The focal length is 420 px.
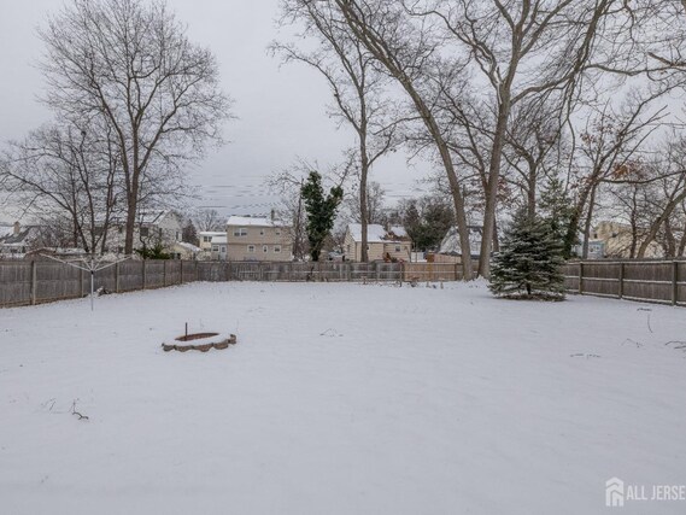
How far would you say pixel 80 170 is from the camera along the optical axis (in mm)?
21388

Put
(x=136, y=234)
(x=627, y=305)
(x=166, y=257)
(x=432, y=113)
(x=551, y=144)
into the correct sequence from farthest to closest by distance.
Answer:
(x=136, y=234) > (x=166, y=257) > (x=432, y=113) > (x=627, y=305) > (x=551, y=144)

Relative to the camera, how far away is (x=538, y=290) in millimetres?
12363

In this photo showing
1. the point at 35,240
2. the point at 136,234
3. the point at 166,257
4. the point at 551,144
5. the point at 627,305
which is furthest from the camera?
the point at 136,234

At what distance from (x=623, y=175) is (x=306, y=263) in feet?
50.0

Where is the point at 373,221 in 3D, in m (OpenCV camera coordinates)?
(3.69, -4.41, 51.25)

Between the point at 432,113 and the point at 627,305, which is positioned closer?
the point at 627,305

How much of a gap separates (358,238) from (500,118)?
2479 cm

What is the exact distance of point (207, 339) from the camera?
5636mm

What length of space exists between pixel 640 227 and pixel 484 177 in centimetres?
1550

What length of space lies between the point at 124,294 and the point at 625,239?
3976 centimetres

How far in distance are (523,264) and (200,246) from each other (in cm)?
5684

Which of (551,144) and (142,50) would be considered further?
(142,50)

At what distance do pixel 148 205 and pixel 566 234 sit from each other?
20755 mm

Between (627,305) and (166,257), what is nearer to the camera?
(627,305)

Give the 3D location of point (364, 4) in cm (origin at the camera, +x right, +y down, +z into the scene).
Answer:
(78, -901, 1495)

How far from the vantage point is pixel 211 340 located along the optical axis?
5.61 m

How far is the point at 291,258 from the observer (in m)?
47.5

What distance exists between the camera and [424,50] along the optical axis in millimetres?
13935

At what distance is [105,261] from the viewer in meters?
15.2

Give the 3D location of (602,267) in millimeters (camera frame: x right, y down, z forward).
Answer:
(8686, 325, 13990)

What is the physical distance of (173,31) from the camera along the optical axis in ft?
62.4

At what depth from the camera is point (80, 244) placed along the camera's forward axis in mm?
32065
